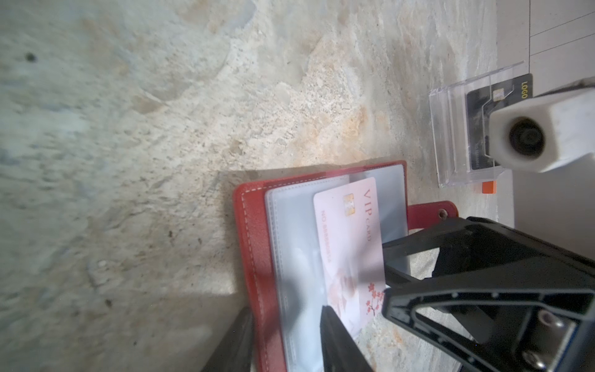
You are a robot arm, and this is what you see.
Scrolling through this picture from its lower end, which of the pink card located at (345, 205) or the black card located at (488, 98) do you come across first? The pink card
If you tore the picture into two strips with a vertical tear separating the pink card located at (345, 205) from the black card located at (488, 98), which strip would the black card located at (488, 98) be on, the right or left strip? Right
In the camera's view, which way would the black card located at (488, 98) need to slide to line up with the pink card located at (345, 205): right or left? Left
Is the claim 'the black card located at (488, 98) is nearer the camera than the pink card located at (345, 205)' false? Yes
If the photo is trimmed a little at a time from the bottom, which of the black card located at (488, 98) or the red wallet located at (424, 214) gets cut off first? The red wallet
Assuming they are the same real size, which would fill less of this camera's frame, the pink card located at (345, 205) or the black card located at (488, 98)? The black card
